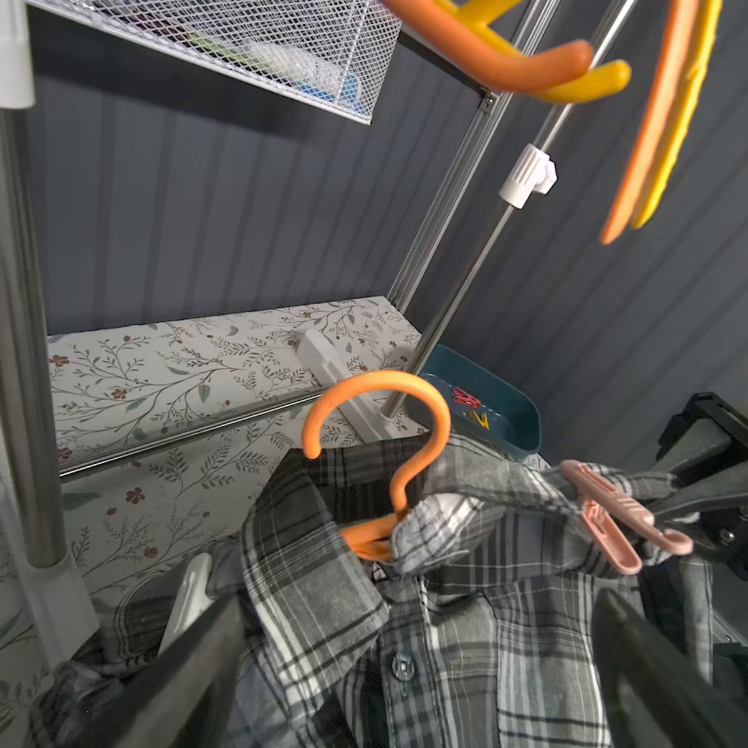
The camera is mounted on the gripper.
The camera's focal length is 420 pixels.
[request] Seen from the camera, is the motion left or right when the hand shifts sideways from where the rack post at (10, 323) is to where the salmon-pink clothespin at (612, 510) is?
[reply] Right
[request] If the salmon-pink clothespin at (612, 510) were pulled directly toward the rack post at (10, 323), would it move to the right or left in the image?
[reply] Left
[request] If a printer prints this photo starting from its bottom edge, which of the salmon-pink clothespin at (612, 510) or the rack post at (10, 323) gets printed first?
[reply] The salmon-pink clothespin
